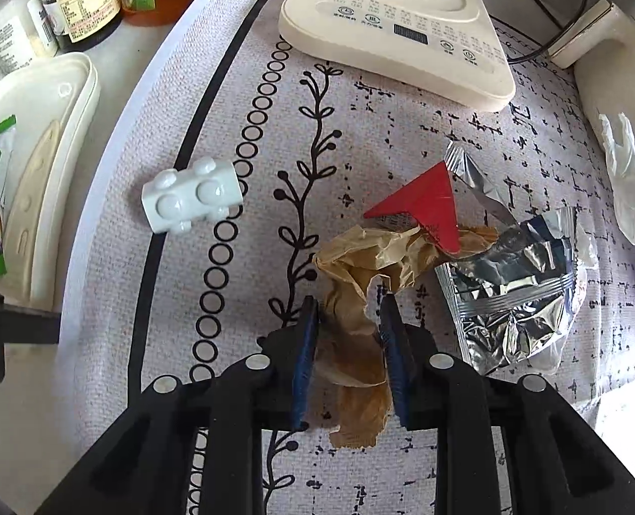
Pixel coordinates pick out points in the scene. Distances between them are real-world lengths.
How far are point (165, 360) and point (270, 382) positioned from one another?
70mm

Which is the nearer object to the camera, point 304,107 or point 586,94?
point 304,107

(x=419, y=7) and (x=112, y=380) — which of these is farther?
(x=419, y=7)

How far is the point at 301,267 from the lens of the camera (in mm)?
139

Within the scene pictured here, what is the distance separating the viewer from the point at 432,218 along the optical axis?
0.12 m

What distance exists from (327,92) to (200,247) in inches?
4.49

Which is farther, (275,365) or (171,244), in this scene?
(171,244)

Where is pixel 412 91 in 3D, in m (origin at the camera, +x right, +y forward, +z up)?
(0.062, 0.177, 0.110)

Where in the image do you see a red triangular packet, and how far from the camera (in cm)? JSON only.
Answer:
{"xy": [423, 207], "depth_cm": 11.8}

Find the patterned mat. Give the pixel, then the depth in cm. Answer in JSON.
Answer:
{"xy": [338, 473], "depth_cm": 11.9}

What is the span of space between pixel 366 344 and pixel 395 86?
0.527ft

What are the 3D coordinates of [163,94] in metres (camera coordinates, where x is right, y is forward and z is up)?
(-0.081, 0.128, 0.080)

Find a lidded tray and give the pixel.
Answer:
[46, 157]

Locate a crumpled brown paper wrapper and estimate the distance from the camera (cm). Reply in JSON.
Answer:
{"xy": [355, 307], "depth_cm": 11.1}

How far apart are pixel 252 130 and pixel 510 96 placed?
0.559 feet

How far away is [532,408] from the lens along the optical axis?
5.5cm

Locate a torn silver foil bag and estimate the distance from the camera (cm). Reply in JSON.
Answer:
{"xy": [514, 302], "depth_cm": 13.5}

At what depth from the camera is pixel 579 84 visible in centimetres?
22.2

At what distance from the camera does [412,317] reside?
0.14 m

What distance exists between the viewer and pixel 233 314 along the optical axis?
0.424 feet

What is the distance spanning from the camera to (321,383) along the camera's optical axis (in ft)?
0.42

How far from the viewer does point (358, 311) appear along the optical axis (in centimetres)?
11.1
